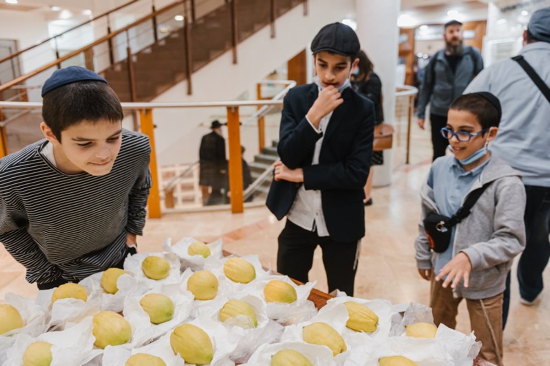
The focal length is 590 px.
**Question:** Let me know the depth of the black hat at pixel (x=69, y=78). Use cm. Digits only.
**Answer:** 169.6

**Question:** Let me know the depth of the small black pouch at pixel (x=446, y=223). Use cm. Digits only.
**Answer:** 227.6

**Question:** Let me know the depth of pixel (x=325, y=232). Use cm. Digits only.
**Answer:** 236.0

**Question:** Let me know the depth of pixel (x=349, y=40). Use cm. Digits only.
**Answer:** 212.6

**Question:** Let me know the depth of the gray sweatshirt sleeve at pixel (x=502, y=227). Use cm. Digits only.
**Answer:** 216.8

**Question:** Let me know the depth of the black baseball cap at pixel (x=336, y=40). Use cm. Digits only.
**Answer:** 211.9

